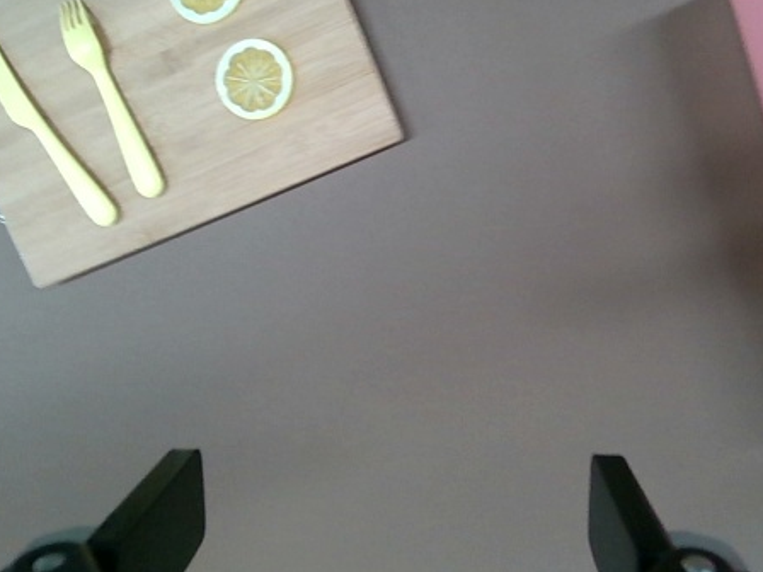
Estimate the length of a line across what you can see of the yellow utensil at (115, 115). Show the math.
Physical size ~ 16.0 cm
Edge pixels: (65, 1), (151, 196)
Size in pixels = sqrt((151 - 65)**2 + (196 - 1)**2) = 213 px
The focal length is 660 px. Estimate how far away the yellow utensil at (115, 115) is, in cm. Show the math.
Depth = focal length * physical size / size in pixels = 660 * 16.0 / 213 = 49.6 cm
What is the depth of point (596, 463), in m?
0.14
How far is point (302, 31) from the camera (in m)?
0.48
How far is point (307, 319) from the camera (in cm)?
53.3
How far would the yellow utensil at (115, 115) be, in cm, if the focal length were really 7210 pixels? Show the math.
Depth = focal length * physical size / size in pixels = 7210 * 16.0 / 213 = 541.6 cm
